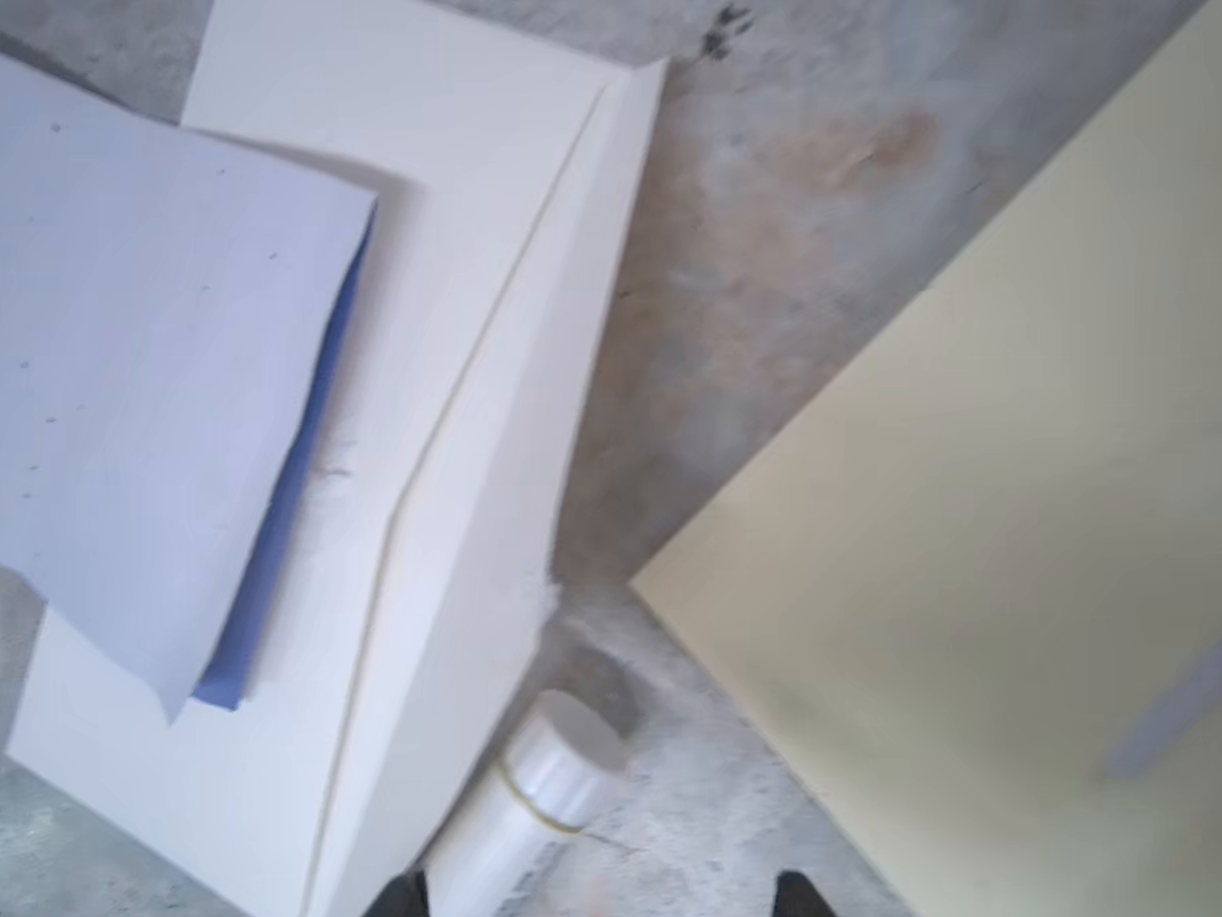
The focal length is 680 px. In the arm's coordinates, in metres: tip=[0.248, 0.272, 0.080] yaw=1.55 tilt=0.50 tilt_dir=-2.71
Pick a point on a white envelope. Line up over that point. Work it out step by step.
White envelope: at (403, 185)
Going straight down, the gripper lands at: (638, 757)
Error right in the image ≈ -0.059 m
Error up in the image ≈ 0.126 m
Image right, in the arm's axes = (cos(yaw), sin(yaw)) = (cos(1.55), sin(1.55)) = (0.021, 1.000)
Image up, in the arm's axes = (-sin(yaw), cos(yaw)) = (-1.000, 0.021)
Move = error right × image right + error up × image up = -0.059 × (0.021, 1.000) + 0.126 × (-1.000, 0.021) = (-0.127, -0.056) m
Target = tip + move = (0.248, 0.272) + (-0.127, -0.056) = (0.121, 0.216) m
Length of the move = √((-0.127)² + (-0.056)²) = 0.139 m
Already lined up (within 0.02 m)? 0.139 ≥ 0.02, so no
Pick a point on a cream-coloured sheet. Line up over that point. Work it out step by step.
Cream-coloured sheet: at (1171, 398)
Going straight down, the gripper lands at: (638, 757)
Error right in the image ≈ 0.104 m
Error up in the image ≈ 0.073 m
Image right, in the arm's axes = (cos(yaw), sin(yaw)) = (cos(1.55), sin(1.55)) = (0.021, 1.000)
Image up, in the arm's axes = (-sin(yaw), cos(yaw)) = (-1.000, 0.021)
Move = error right × image right + error up × image up = 0.104 × (0.021, 1.000) + 0.073 × (-1.000, 0.021) = (-0.071, 0.106) m
Target = tip + move = (0.248, 0.272) + (-0.071, 0.106) = (0.177, 0.378) m
Length of the move = √((-0.071)² + 0.106²) = 0.128 m
Already lined up (within 0.02 m)? 0.128 ≥ 0.02, so no
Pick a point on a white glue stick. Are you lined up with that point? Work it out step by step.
White glue stick: at (540, 819)
Going straight down, the gripper lands at: (638, 757)
Error right in the image ≈ -0.019 m
Error up in the image ≈ -0.008 m
Image right, in the arm's axes = (cos(yaw), sin(yaw)) = (cos(1.55), sin(1.55)) = (0.021, 1.000)
Image up, in the arm's axes = (-sin(yaw), cos(yaw)) = (-1.000, 0.021)
Move = error right × image right + error up × image up = -0.019 × (0.021, 1.000) + (-0.008) × (-1.000, 0.021) = (0.008, -0.019) m
Target = tip + move = (0.248, 0.272) + (0.008, -0.019) = (0.256, 0.253) m
Length of the move = √(0.008² + (-0.019)²) = 0.021 m
Lined up (within 0.02 m)? 0.021 ≥ 0.02, so no
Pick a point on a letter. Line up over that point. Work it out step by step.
Letter: at (66, 344)
Going straight down, the gripper lands at: (638, 757)
Error right in the image ≈ -0.157 m
Error up in the image ≈ 0.095 m
Image right, in the arm's axes = (cos(yaw), sin(yaw)) = (cos(1.55), sin(1.55)) = (0.021, 1.000)
Image up, in the arm's axes = (-sin(yaw), cos(yaw)) = (-1.000, 0.021)
Move = error right × image right + error up × image up = -0.157 × (0.021, 1.000) + 0.095 × (-1.000, 0.021) = (-0.098, -0.155) m
Target = tip + move = (0.248, 0.272) + (-0.098, -0.155) = (0.150, 0.117) m
Length of the move = √((-0.098)² + (-0.155)²) = 0.183 m
Already lined up (within 0.02 m)? 0.183 ≥ 0.02, so no
